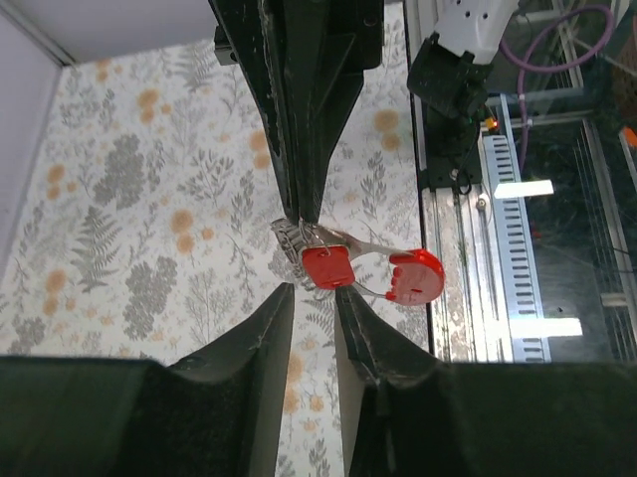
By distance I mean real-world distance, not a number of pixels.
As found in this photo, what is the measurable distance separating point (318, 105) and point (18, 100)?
2.842ft

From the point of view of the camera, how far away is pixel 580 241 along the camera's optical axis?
18.53 inches

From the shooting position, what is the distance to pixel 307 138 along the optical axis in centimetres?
13.7

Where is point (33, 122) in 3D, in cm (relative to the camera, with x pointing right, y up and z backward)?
(-57.7, 24.3, -76.6)

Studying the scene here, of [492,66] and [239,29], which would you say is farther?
[492,66]

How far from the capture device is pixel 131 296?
1.930ft

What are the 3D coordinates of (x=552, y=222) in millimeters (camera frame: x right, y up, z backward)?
(294, 27, -486)

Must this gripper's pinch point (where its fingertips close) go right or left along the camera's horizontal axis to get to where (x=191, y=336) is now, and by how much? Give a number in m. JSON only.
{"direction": "left", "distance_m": 0.179}

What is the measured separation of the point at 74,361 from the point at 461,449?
0.111ft

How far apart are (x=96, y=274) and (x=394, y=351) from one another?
654mm

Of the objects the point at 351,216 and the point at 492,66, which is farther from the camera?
the point at 351,216

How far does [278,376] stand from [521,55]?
25.74 inches

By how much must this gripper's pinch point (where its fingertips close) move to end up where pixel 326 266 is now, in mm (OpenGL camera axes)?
(6, 8, -23)

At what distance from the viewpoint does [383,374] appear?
0.066 metres

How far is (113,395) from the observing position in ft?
0.104

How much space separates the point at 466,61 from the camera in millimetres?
412

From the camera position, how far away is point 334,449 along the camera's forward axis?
458 millimetres

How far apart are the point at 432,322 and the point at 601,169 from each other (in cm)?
29.7

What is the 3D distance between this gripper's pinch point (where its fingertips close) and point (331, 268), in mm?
27

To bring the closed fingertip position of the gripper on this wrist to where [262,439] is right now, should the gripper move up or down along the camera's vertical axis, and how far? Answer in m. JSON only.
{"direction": "down", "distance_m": 0.022}

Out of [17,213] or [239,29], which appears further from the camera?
[17,213]

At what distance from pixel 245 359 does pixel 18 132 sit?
0.904m

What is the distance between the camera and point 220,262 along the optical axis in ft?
1.878

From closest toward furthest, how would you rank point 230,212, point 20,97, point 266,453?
point 266,453 < point 230,212 < point 20,97

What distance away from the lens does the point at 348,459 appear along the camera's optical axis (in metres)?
0.092

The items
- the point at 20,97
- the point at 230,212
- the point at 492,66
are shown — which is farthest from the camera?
the point at 20,97

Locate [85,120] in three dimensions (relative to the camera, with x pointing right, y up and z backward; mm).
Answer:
(-455, 238, -739)
